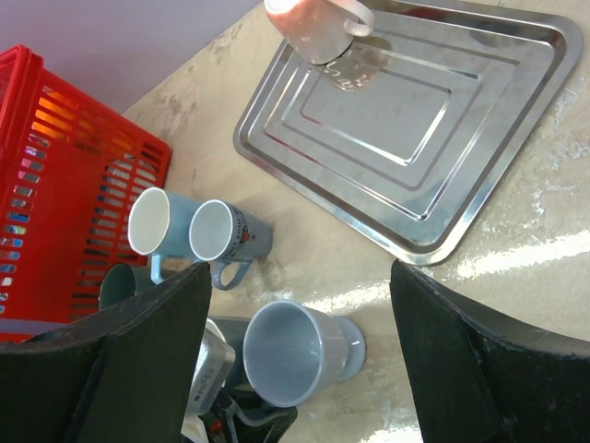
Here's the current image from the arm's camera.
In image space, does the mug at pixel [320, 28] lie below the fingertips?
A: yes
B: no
B
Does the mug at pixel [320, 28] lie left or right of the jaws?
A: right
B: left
A
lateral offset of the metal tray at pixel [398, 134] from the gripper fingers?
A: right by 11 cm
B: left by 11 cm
A
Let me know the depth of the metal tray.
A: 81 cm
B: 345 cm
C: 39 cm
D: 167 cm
C
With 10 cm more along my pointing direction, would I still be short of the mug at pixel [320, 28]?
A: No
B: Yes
B
